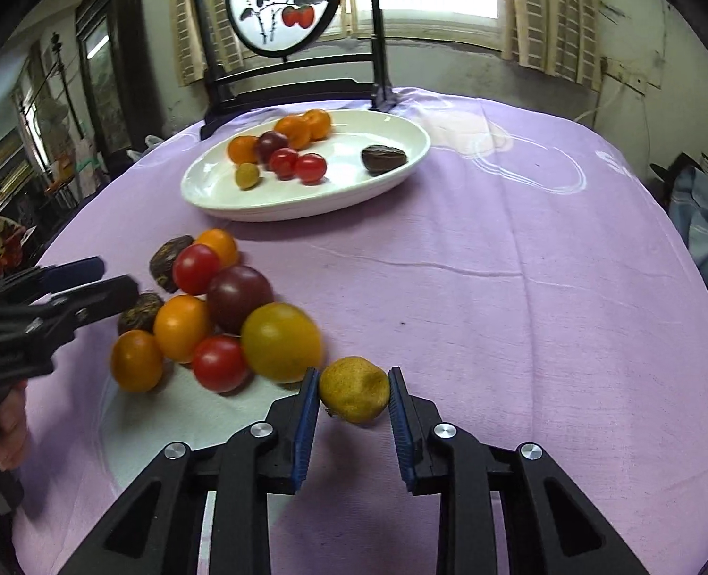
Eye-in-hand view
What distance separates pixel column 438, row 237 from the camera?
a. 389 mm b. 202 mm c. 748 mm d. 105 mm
b

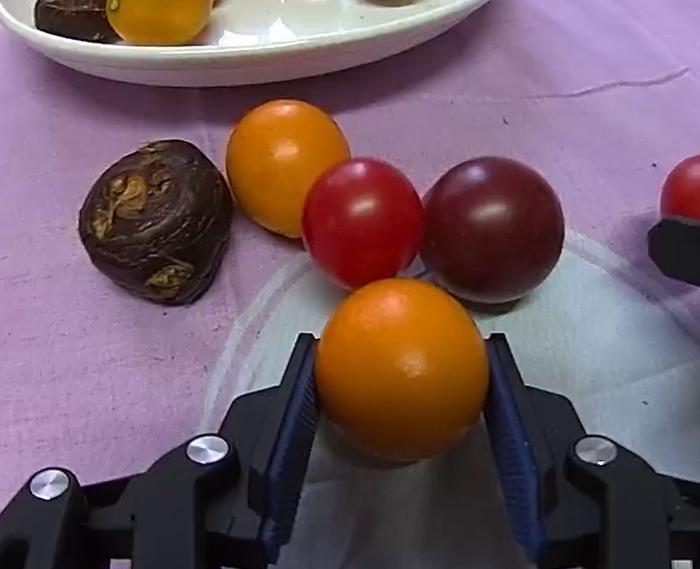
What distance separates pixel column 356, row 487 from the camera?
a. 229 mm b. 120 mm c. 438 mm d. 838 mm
b

